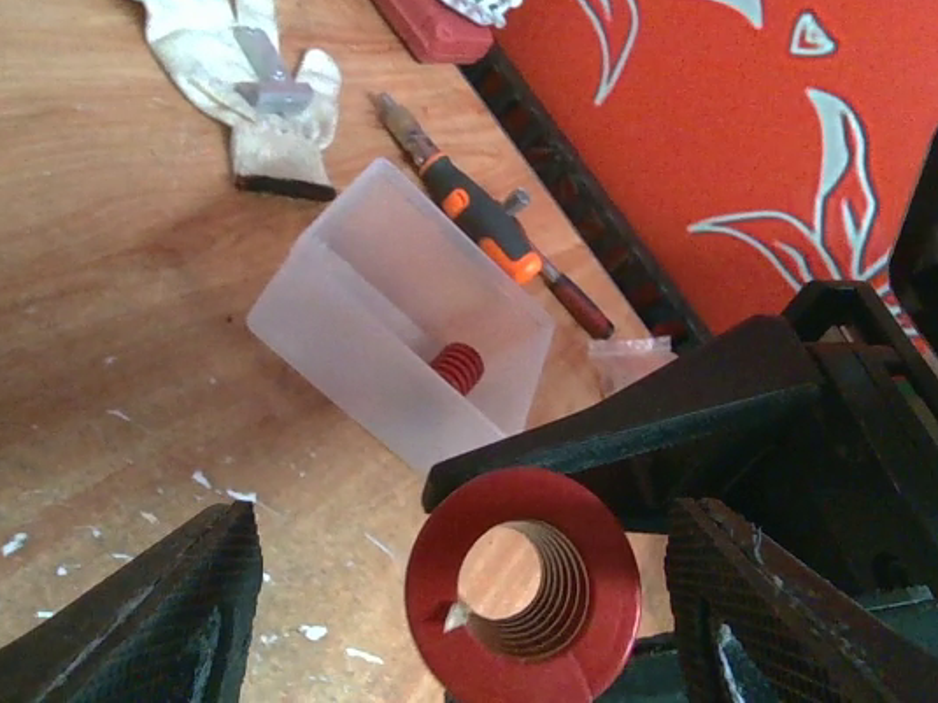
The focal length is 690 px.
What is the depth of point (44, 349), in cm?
28.2
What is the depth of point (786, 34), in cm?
61.1
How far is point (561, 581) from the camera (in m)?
0.109
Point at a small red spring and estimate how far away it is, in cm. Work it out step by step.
Position in the image: (458, 362)
Edges: (443, 348), (475, 381)
Apparent span = √((475 - 443)² + (381 - 348)²) = 46 px
True span ≈ 2.7 cm
Distance from the camera = focal length × true span / apparent span = 690 × 2.7 / 46 = 40.5 cm
